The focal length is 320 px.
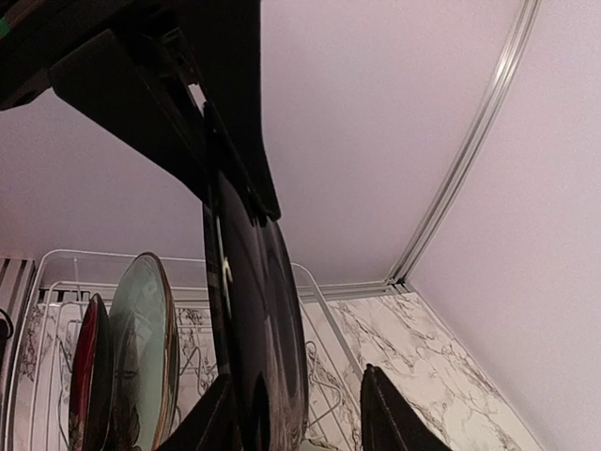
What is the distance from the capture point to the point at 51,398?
0.238m

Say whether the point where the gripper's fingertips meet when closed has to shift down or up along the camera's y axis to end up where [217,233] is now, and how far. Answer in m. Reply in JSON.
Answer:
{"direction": "up", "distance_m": 0.049}

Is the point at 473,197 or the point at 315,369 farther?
the point at 473,197

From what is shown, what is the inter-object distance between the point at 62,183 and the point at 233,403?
0.400 metres

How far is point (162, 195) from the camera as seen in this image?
0.410 metres

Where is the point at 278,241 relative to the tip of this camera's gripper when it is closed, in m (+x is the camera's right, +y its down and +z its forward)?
(-0.006, -0.045, 0.020)

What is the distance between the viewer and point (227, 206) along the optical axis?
0.273 feet

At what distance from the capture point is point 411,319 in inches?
22.56

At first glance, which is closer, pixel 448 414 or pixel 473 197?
pixel 448 414

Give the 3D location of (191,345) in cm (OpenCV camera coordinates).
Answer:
(-12.8, 15.4, 37.7)

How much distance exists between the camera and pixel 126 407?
220mm

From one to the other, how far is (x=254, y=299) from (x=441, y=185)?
63.3 cm

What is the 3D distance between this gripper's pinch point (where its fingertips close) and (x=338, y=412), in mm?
329

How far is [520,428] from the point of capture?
0.383m

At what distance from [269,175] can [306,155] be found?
14.98 inches

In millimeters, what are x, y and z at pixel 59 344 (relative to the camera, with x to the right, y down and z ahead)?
(-275, 143, 296)

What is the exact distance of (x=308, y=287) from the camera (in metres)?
0.583

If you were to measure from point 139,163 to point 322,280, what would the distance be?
1.381 ft

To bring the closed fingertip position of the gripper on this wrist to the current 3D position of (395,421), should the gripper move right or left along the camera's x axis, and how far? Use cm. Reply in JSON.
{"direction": "right", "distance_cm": 2.3}

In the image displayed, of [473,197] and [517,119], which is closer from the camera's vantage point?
[517,119]

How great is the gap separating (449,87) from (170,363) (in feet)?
1.879

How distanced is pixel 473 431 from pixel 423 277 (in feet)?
1.199

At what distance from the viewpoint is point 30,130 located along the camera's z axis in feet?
0.940

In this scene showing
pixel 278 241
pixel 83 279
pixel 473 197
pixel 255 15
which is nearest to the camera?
pixel 255 15

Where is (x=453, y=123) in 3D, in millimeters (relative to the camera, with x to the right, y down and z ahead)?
(303, -188, 541)

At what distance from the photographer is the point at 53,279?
390 mm

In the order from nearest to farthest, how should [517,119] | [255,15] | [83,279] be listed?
[255,15]
[83,279]
[517,119]
